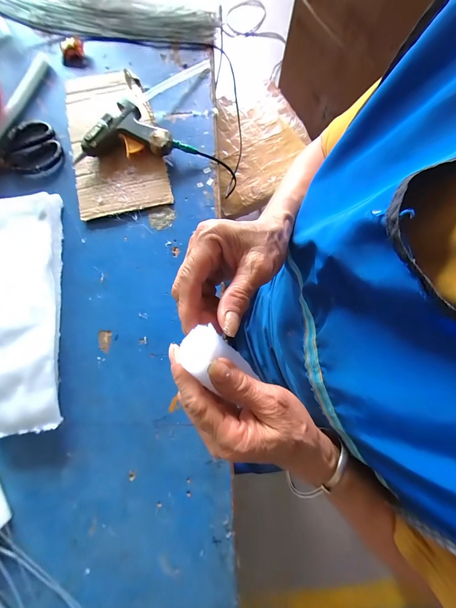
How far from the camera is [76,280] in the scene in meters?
0.36

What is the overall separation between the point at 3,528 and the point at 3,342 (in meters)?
0.23

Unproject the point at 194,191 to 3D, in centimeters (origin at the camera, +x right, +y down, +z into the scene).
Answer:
(-5.5, -18.2, 38.7)

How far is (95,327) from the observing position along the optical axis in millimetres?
351

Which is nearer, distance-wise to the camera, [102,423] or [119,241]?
[102,423]

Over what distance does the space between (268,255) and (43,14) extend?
2.259 ft

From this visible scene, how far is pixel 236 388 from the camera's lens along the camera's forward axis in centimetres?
15.8

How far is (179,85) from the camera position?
42.7cm

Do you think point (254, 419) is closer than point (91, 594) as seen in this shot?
Yes

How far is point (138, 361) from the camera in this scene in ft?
1.12

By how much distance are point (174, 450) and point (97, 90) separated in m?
0.59

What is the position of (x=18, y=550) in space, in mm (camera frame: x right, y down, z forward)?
(-261, 306, 297)

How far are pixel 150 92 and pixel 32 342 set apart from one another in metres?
0.44

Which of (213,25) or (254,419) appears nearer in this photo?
(254,419)

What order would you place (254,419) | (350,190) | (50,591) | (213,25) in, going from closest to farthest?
(254,419) < (350,190) < (50,591) < (213,25)

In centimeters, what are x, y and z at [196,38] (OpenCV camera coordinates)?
(-5.9, -49.4, 44.3)

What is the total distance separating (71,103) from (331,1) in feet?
2.75

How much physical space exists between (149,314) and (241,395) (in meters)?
0.23

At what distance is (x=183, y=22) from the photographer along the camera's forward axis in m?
0.43

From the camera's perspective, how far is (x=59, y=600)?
0.29m

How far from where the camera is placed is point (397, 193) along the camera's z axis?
0.421 feet

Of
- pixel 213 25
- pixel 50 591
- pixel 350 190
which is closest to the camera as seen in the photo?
pixel 350 190

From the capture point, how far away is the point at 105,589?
28.9cm
